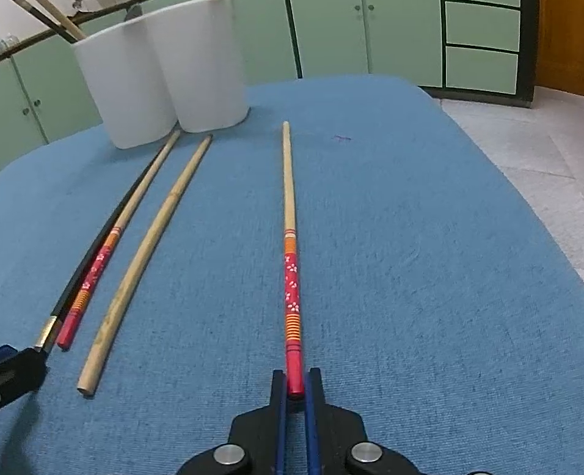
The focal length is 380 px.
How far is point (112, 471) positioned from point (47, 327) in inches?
3.70

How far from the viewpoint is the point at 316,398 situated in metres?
0.098

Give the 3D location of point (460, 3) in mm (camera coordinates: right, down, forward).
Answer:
(755, -1098, 1356)

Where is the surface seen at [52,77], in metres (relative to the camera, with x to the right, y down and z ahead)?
(-1.096, -0.780, 1.372)

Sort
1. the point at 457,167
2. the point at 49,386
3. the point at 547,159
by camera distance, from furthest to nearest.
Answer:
the point at 547,159 > the point at 457,167 > the point at 49,386

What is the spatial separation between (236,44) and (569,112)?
6.690 feet

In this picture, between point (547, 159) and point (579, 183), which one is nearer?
point (579, 183)

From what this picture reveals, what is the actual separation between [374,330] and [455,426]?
5.0 cm

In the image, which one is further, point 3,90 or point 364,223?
point 3,90

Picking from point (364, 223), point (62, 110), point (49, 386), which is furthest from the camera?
point (62, 110)

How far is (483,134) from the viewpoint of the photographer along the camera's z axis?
1355mm

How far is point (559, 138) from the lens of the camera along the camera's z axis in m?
1.302

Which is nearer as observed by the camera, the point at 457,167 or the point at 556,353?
the point at 556,353

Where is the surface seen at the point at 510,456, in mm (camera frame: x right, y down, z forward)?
(71, 68, 91)

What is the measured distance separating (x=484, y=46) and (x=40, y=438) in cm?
195.2

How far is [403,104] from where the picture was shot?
33.1 cm

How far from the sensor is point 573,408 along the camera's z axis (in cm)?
9.7

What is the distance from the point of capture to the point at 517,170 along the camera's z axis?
113.0 centimetres

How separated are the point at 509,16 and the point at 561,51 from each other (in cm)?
79.0

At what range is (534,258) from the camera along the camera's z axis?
0.518ft

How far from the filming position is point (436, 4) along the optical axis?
140.0 centimetres

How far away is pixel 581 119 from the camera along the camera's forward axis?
1.467m

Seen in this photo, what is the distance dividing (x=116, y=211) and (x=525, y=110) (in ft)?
6.366
